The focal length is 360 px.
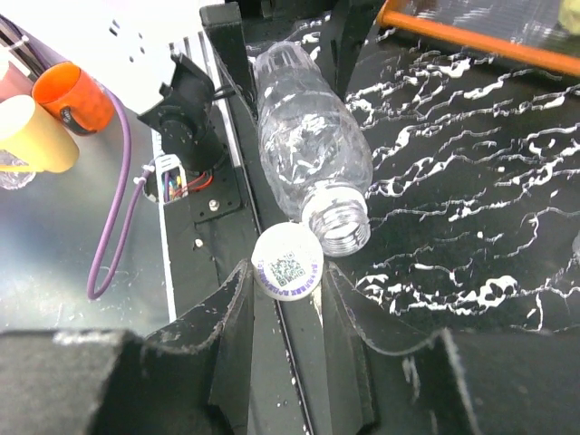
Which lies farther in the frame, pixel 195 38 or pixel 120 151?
pixel 195 38

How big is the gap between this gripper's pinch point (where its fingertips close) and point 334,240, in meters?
0.03

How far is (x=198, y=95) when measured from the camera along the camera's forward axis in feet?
1.35

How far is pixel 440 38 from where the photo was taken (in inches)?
20.77

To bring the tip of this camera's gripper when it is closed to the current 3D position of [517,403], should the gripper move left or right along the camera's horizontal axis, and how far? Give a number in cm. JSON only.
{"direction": "right", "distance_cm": 2.1}

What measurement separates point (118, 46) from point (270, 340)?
1.099 ft

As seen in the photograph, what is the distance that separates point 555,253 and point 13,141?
0.69 meters

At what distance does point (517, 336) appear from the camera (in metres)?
0.03

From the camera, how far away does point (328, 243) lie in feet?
0.55

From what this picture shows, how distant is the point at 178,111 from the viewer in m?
0.40

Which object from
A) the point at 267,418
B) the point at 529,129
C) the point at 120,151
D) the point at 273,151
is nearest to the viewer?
the point at 273,151

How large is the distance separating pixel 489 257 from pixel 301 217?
0.946ft

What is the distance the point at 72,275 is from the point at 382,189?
0.43 metres

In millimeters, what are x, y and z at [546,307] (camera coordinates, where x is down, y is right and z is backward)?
(84, 247, -343)

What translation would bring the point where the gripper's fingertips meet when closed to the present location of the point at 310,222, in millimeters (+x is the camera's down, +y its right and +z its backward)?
(-19, 10, -18)

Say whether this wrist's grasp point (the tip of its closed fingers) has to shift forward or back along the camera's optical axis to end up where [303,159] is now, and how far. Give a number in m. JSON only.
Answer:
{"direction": "forward", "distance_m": 0.028}

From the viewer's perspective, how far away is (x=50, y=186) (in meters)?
0.57

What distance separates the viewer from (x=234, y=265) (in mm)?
435

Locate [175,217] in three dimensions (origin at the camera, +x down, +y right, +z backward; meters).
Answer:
(-0.006, -0.162, -0.485)

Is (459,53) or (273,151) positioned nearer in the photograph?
(273,151)

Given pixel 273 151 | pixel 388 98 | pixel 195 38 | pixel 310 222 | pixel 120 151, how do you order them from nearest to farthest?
pixel 310 222, pixel 273 151, pixel 388 98, pixel 120 151, pixel 195 38

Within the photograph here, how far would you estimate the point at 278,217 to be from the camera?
46.1cm

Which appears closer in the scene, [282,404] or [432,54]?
[282,404]

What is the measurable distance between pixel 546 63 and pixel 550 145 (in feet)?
0.37

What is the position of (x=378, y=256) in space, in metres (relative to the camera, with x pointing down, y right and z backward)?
(0.039, 0.096, -0.403)

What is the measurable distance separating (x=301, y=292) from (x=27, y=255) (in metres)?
0.54

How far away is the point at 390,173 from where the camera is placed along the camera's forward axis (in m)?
0.45
